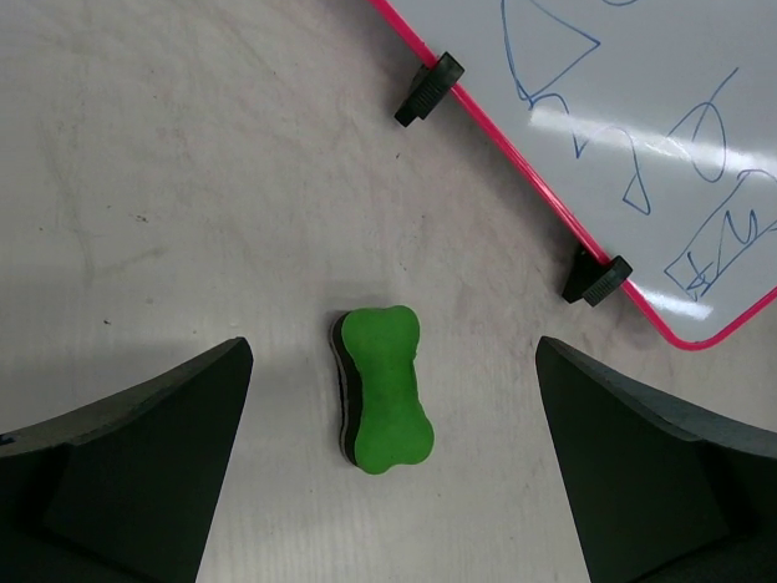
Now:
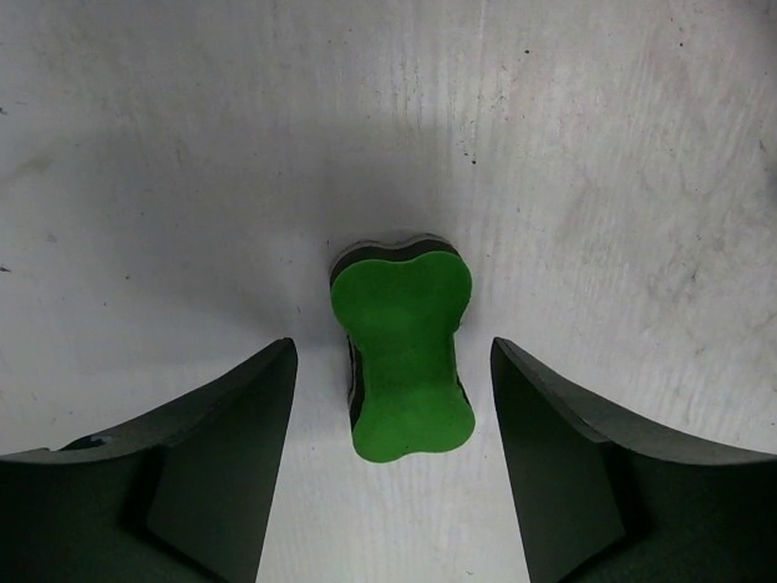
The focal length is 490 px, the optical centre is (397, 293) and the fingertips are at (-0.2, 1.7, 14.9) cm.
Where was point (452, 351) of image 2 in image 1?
[414, 374]
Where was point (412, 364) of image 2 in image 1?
[392, 382]
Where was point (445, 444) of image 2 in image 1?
[416, 455]
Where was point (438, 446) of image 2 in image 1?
[412, 458]
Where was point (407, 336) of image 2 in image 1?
[388, 361]
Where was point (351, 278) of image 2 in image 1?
[353, 318]
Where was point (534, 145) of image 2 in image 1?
[433, 262]
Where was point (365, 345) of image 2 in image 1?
[363, 365]
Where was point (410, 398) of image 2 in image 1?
[392, 411]
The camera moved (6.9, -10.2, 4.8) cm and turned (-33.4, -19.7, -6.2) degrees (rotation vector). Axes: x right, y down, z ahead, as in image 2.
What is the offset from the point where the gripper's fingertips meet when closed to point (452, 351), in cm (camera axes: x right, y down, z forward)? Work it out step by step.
In image 1: (414, 374)
Lens distortion: small
With the camera's turn undone = (414, 374) rotated by (33.4, 19.7, 6.2) degrees = (613, 79)
Shift in y = 79 − 351 = -272 px
Pixels from centre = 79 − 293 = -214 px
Depth = (focal length × move down − pixels from centre × move ahead) ÷ shift = (490 × (-10.2) − (-214) × 4.8) ÷ (-272) = (-4998 − (-1027.2)) ÷ (-272) = -3970.8 ÷ (-272) = 14.6 cm
Right of the camera = (x − centre x) × depth ÷ focal length = (452 − 397) × 14.6 ÷ 490 = 1.6 cm
Down from the camera = (y − centre y) × depth ÷ focal length = (351 − 293) × 14.6 ÷ 490 = 1.7 cm
From the fingertips = (right, down, depth) − fingertips = (1.6, 1.7, 14.6) − (-0.2, 1.7, 14.9) = (1.8, 0.0, -0.3) cm
Between the fingers? yes
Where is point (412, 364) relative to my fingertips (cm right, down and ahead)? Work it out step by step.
In image 1: (392, 382)
Lens distortion: small
With the camera's turn undone = (392, 382) rotated by (33.4, 19.7, 6.2) degrees = (584, 87)
Shift in y = 87 − 364 = -277 px
Pixels from centre = 87 − 293 = -206 px
Depth = (focal length × move down − pixels from centre × move ahead) ÷ shift = (490 × (-10.2) − (-206) × 4.8) ÷ (-277) = (-4998 − (-988.8)) ÷ (-277) = -4009.2 ÷ (-277) = 14.5 cm
Right of the camera = (x − centre x) × depth ÷ focal length = (412 − 397) × 14.5 ÷ 490 = 0.4 cm
Down from the camera = (y − centre y) × depth ÷ focal length = (364 − 293) × 14.5 ÷ 490 = 2.1 cm
From the fingertips = (right, down, depth) − fingertips = (0.4, 2.1, 14.5) − (-0.2, 1.7, 14.9) = (0.6, 0.4, -0.4) cm
Between the fingers? yes
